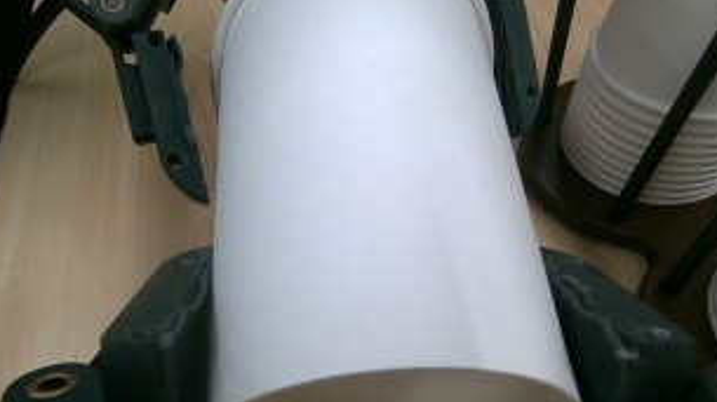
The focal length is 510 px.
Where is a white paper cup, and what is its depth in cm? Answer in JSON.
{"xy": [426, 299], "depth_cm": 6.2}
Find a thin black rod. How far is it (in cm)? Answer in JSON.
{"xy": [687, 97], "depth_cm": 16.1}
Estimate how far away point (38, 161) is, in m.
0.31
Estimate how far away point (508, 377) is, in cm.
6.3
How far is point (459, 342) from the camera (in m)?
0.06
